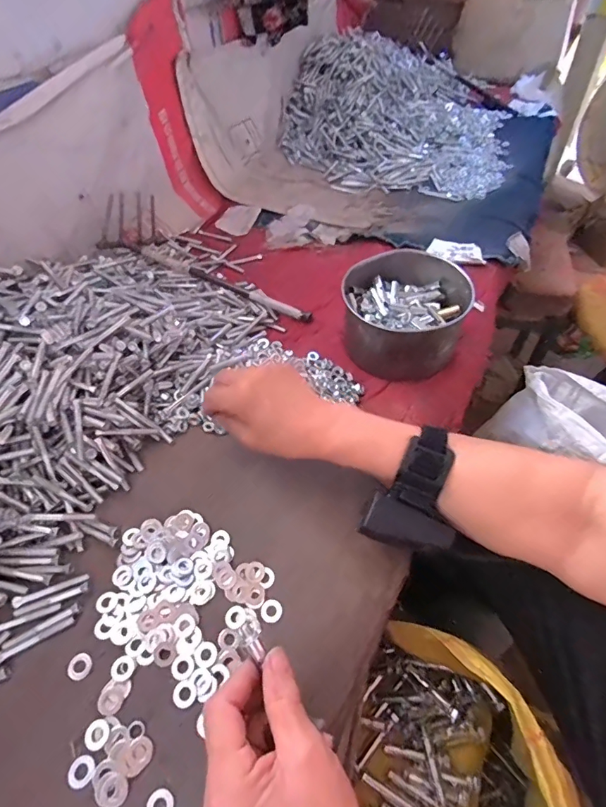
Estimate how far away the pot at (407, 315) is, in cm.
51.2
